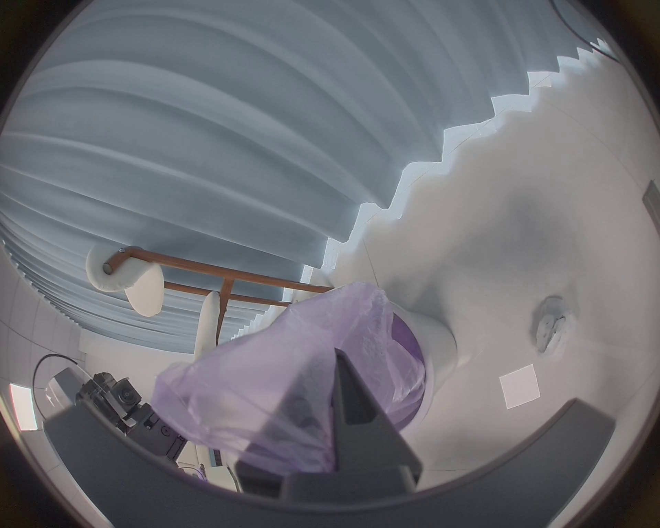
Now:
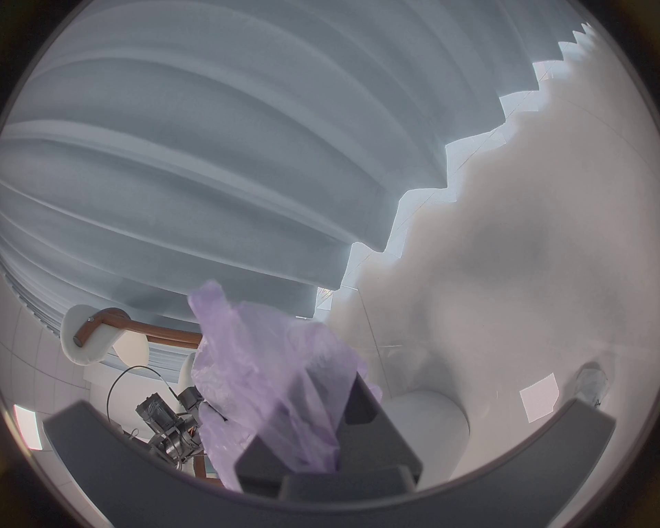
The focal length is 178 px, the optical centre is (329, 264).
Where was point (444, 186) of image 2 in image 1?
[439, 160]
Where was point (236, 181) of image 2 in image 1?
[287, 135]
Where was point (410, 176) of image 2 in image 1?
[414, 150]
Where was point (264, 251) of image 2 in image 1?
[292, 199]
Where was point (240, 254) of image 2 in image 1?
[272, 199]
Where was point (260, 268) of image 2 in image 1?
[287, 213]
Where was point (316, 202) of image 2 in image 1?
[342, 160]
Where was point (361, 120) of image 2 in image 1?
[381, 104]
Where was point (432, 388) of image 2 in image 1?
[424, 314]
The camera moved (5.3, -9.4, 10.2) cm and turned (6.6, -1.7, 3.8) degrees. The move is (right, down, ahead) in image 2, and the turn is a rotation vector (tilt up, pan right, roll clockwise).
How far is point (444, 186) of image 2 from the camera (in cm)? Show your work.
In image 1: (439, 160)
Lens distortion: too large to triangulate
Estimated depth ≈ 33.9 cm
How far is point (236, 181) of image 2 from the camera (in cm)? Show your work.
In image 1: (287, 135)
Lens distortion: too large to triangulate
Estimated depth ≈ 24.6 cm
